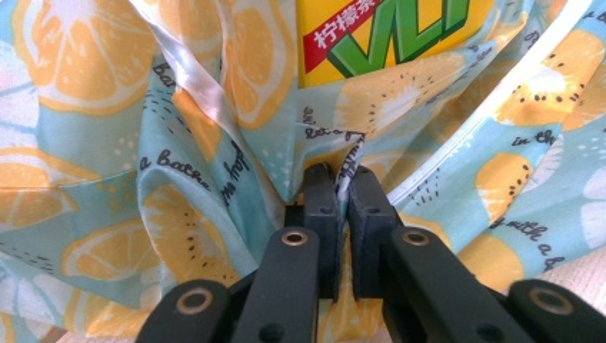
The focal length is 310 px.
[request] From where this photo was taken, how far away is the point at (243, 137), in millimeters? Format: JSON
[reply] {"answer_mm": 90}
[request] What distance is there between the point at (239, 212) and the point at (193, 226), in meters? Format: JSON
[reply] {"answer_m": 0.015}
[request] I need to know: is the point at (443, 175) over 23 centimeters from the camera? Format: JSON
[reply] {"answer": false}
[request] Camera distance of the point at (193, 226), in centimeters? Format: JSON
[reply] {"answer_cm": 9.2}
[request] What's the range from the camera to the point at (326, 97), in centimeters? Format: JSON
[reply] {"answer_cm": 9.3}
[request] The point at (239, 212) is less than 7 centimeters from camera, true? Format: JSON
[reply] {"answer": false}
